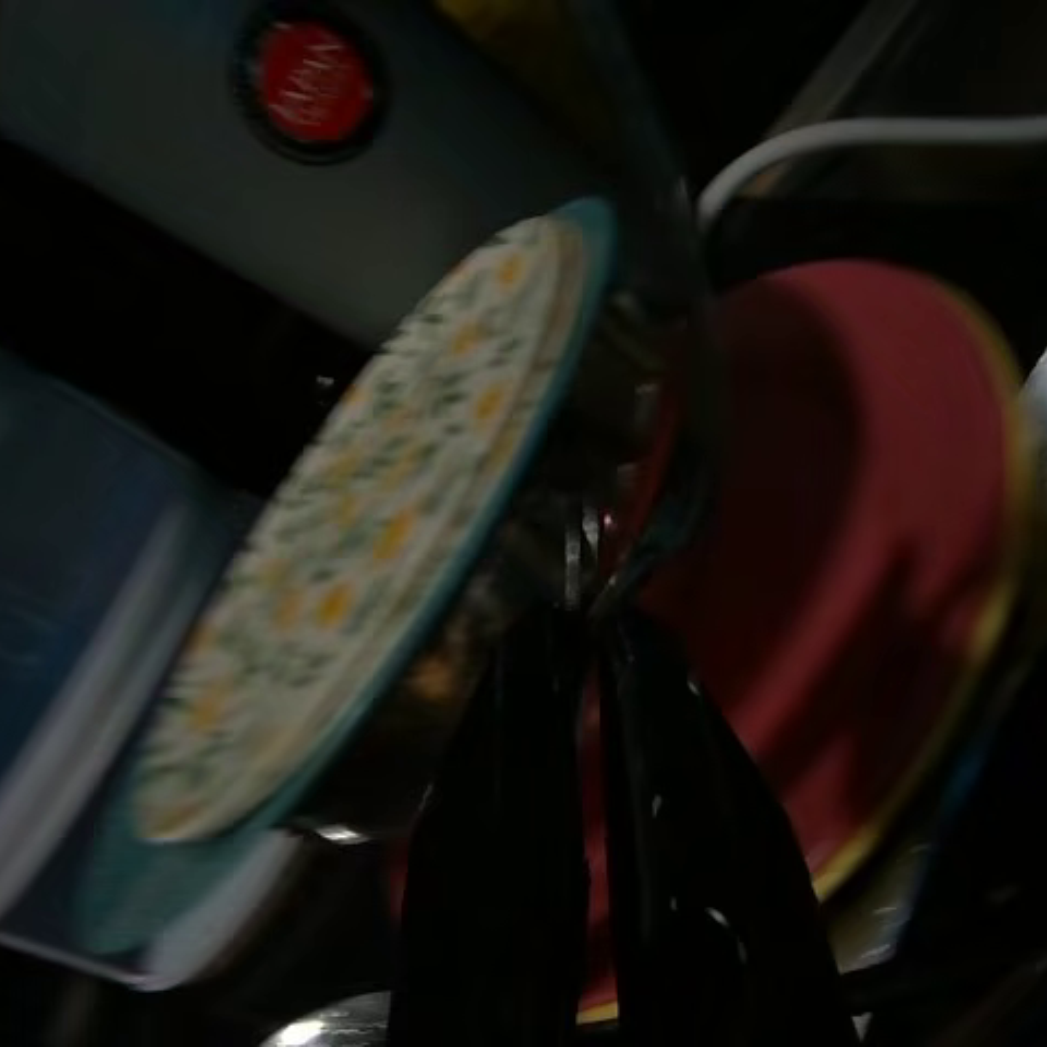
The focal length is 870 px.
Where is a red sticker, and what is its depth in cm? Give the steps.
Pixel: (317, 88)
Endpoints: (256, 82), (371, 82)
Size in the image = 371 - 256 = 115 px
Real size: about 3.6 cm
Depth = focal length * real size / size in the image = 870 * 3.6 / 115 = 27.2 cm
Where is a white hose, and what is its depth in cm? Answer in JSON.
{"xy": [742, 175], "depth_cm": 37.0}
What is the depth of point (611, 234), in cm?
16.0
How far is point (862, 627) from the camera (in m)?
0.183
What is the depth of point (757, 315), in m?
0.259
